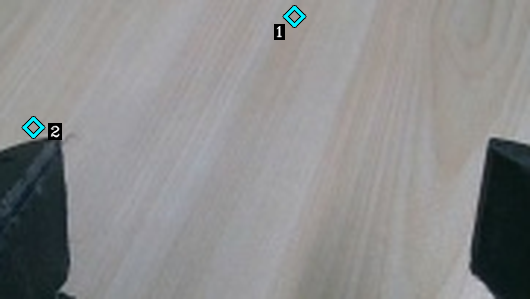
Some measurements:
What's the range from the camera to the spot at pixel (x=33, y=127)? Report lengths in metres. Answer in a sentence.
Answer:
That's 0.201 m.
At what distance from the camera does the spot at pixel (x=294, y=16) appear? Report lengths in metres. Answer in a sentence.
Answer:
Its depth is about 0.229 m.
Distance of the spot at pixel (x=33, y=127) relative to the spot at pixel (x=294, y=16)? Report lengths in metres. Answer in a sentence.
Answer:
I'd say 0.098 m.
